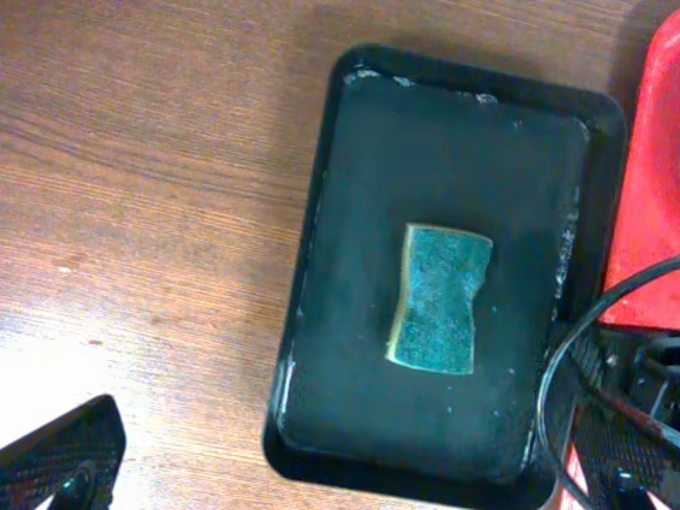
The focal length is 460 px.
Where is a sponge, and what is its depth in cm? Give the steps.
Pixel: (444, 252)
Edge pixels: (427, 371), (451, 228)
Span in pixels = sqrt((451 - 427)**2 + (371 - 228)**2) = 145 px
True span ~ 9.2 cm
Distance = focal length * true span / span in pixels = 460 * 9.2 / 145 = 29.2 cm
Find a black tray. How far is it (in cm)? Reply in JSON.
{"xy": [466, 148], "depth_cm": 31.7}
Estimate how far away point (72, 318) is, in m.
0.314
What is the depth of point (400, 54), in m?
0.295
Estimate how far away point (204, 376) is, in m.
0.319
